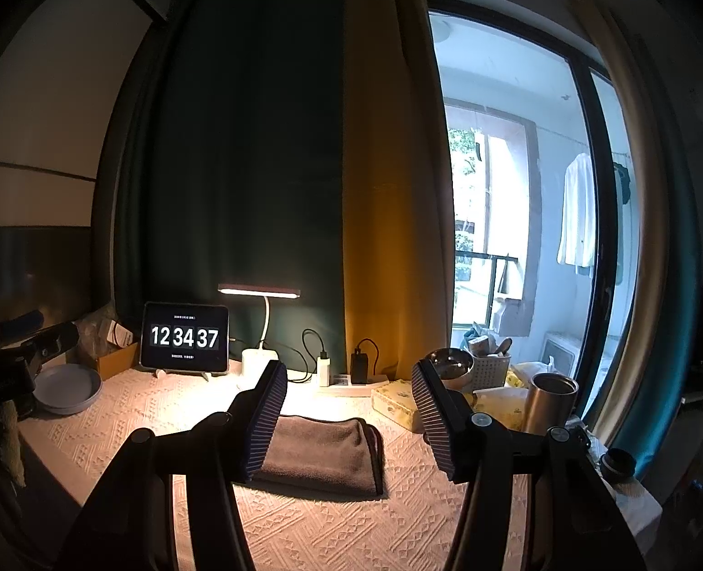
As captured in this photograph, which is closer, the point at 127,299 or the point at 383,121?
the point at 383,121

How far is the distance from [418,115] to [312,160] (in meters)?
0.275

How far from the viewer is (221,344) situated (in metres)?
0.657

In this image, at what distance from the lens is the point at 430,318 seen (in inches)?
25.48

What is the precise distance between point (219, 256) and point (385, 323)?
46.4 centimetres

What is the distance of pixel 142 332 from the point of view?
581 millimetres

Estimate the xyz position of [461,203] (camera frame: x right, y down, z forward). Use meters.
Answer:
(0.978, -0.733, 2.286)

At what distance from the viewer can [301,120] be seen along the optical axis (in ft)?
1.984

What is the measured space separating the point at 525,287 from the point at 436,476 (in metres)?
2.240

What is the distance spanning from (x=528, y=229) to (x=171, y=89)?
254.2cm

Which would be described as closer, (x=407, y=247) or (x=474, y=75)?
(x=407, y=247)

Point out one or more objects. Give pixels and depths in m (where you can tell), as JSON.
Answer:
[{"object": "bowl", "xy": [448, 360], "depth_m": 0.602}, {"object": "window", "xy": [512, 198]}]

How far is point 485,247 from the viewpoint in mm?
2306

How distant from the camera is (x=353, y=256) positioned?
0.667m

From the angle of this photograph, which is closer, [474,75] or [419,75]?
[419,75]

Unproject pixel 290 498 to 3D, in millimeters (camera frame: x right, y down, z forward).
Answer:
(-83, 293, 298)

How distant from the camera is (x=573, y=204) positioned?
1.428 m

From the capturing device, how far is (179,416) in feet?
1.423
